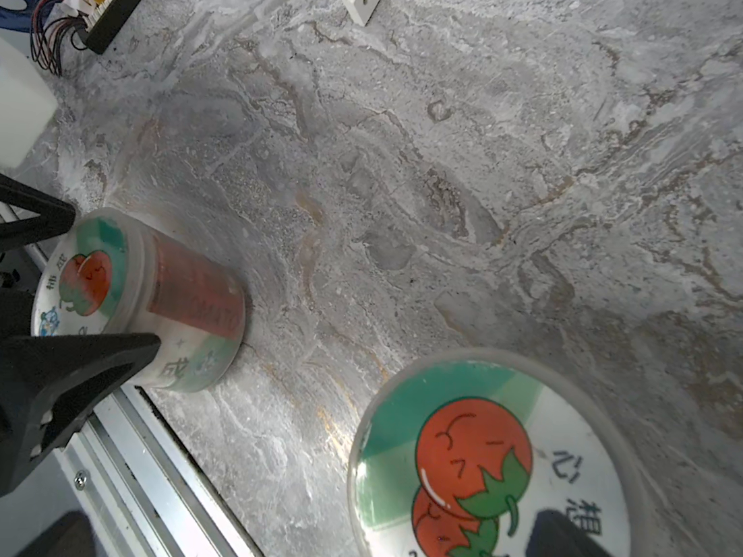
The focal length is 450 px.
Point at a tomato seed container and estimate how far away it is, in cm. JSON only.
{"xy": [123, 280], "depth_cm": 21.0}
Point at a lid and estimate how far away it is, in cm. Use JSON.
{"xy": [479, 448], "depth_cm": 13.4}
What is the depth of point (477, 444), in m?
0.135
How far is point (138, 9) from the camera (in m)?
0.409
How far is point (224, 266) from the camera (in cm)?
30.5
